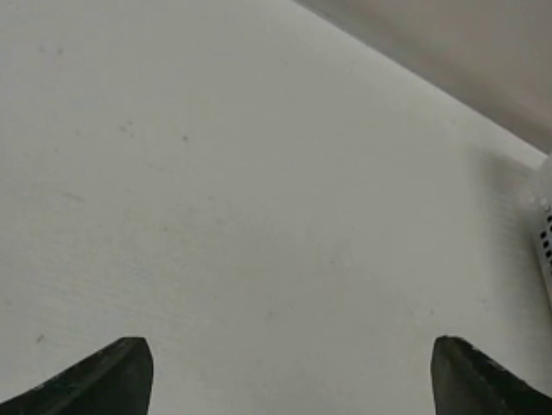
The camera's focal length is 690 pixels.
From this vantage point, how far off is the spot at <50, 233>? In centimeters, please. Answer: 37.4
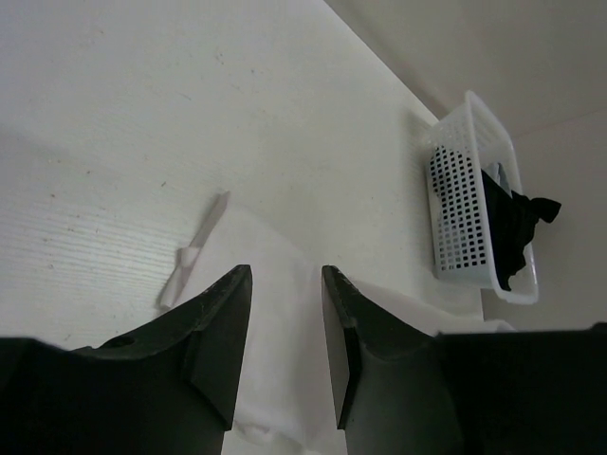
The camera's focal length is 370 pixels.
From this vantage point, how far off is the spot at <193, 259>? In centimeters, please. Answer: 30.1
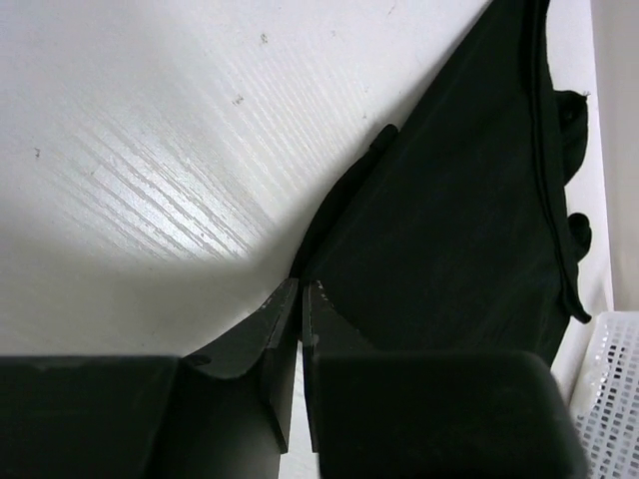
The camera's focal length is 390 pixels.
From this vantage point, how far off is the spot at <320, 76>? In centimeters, please. Answer: 15.7
